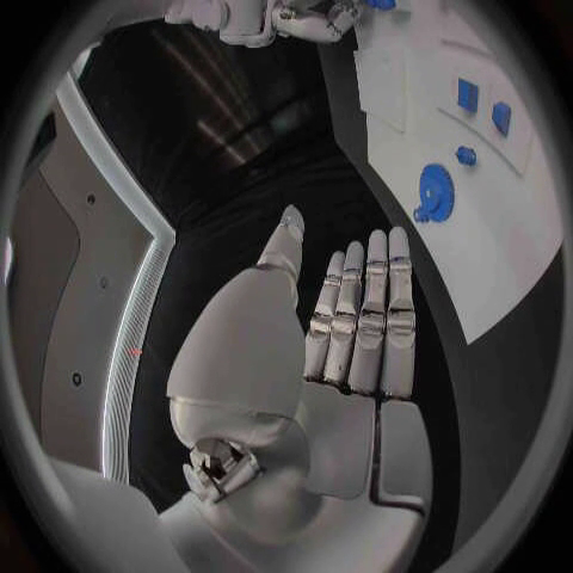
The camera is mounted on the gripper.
Input: In terms of depth, which comes first from the camera: pixel (410,222) or pixel (234,137)?
Output: pixel (410,222)
Input: Can you tell me which is farther away, pixel (225,177) or pixel (328,197)?
Output: pixel (225,177)
Input: Measure how much further back pixel (230,258) is relative to pixel (322,252).
Output: 214 mm
